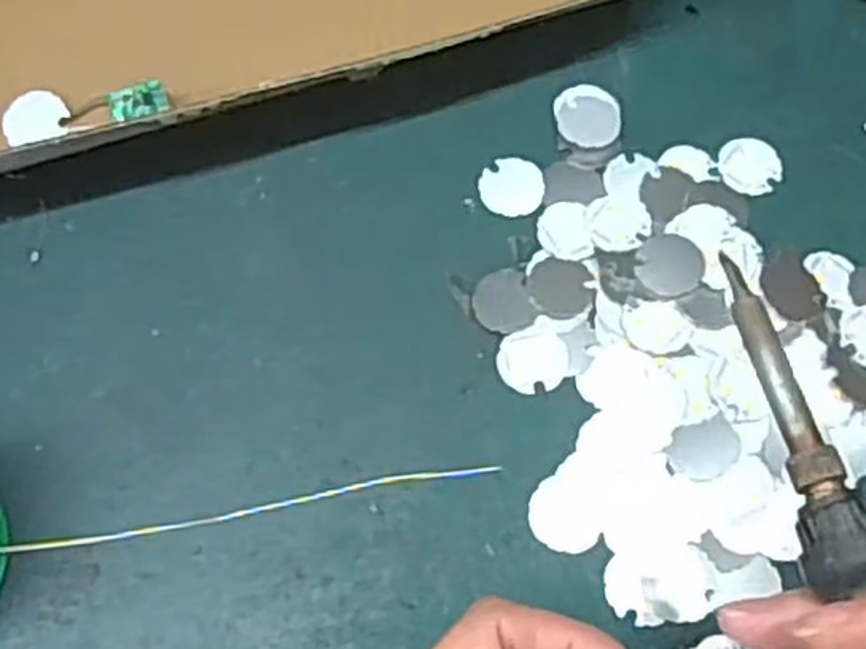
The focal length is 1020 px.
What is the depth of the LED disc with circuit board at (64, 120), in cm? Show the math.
Edge pixels: (0, 125), (167, 89)
Physical size ≈ 6.5 cm
Apparent size = √((167 − 0)² + (125 − 89)²) = 171 px
Distance from the camera = focal length × physical size / apparent size = 1020 × 6.5 / 171 = 38.8 cm
